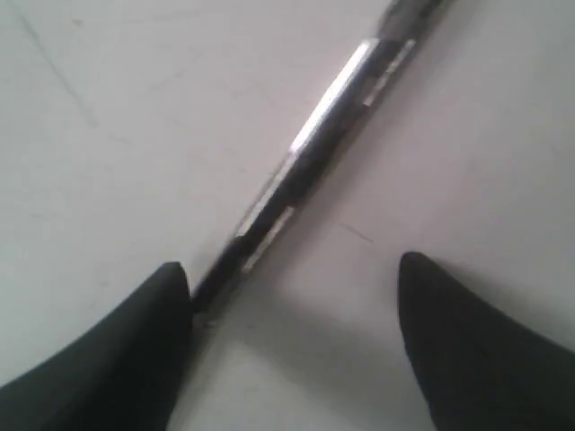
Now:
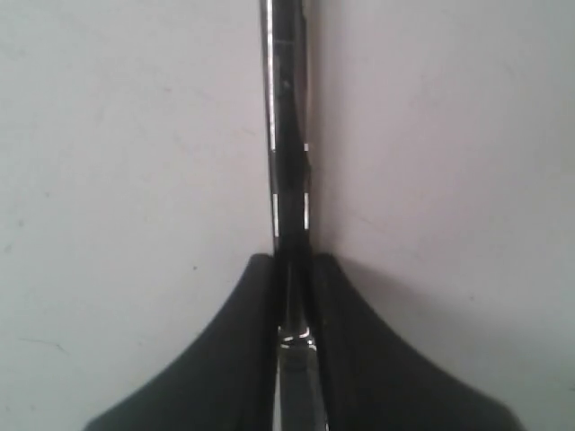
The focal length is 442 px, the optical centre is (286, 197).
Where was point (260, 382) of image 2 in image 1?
on the gripper
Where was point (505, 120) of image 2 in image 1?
[512, 183]
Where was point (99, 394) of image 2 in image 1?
out of view
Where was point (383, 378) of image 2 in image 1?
on the gripper
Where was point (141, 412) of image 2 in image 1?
on the gripper
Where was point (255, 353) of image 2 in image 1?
on the gripper
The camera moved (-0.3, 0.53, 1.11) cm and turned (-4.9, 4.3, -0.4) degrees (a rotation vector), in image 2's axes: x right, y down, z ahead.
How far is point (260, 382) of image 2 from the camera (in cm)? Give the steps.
In image 1: it moves with the camera, so can't triangulate
Depth ~ 7.4 cm
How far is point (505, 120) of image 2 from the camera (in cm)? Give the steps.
In image 1: (512, 183)
Lens distortion: small
Corrected for the turn = (512, 183) rotated by (4.9, -4.3, 0.4) degrees = (473, 148)
Shift in x = 473 - 505 = -32 px
Pixels from centre = 473 - 286 = 187 px
Depth = (focal length * move right - pixels from centre * move ahead) / shift = (442 * (-0.3) - 187 * 1.11) / (-32) = (-132.6 - 207.57) / (-32) = -340.17 / (-32) = 10.6 cm
